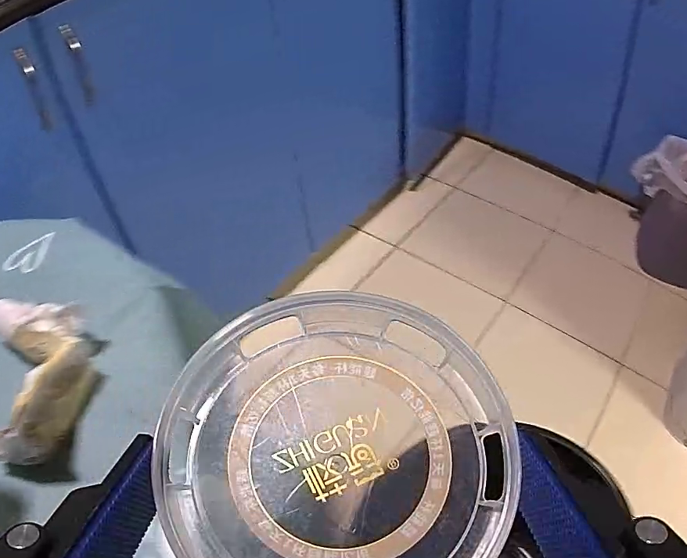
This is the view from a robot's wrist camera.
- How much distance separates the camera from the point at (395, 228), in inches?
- 47.8 in
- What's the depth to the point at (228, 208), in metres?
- 0.817 m
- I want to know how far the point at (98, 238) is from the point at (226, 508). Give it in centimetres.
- 30.3 cm
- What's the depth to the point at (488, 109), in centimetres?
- 135.2 cm
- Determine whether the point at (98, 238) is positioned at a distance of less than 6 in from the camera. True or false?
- false
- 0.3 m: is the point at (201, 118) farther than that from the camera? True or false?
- true
